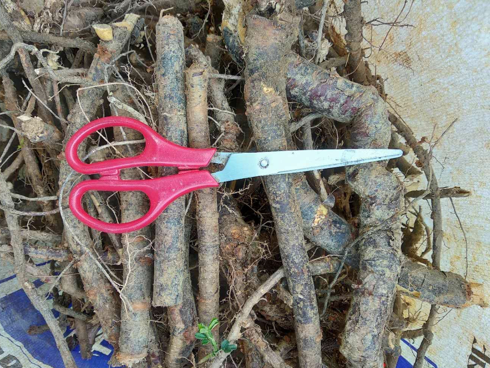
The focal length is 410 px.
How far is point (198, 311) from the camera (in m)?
0.263
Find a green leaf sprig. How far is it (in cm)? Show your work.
Pixel: (211, 339)
Edges: (198, 325), (231, 352)
Apparent size = √((231 - 198)² + (352 - 325)²) = 43 px
Real size ≈ 2.4 cm
Depth = focal length × real size / apparent size = 410 × 2.4 / 43 = 22.9 cm
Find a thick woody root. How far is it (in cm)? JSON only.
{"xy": [280, 187], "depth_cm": 23.1}
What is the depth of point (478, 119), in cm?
29.6
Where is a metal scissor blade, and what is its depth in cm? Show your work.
Pixel: (293, 161)
Edges: (213, 173), (402, 152)
Apparent size = √((402 - 213)² + (173 - 152)²) = 190 px
Real size ≈ 10.2 cm
Depth = focal length × real size / apparent size = 410 × 10.2 / 190 = 22.0 cm
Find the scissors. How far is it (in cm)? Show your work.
Pixel: (188, 168)
Edges: (71, 190), (400, 154)
Apparent size = √((400 - 71)² + (190 - 154)²) = 331 px
Real size ≈ 17.6 cm
Depth = focal length × real size / apparent size = 410 × 17.6 / 331 = 21.8 cm
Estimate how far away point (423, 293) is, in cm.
25.8
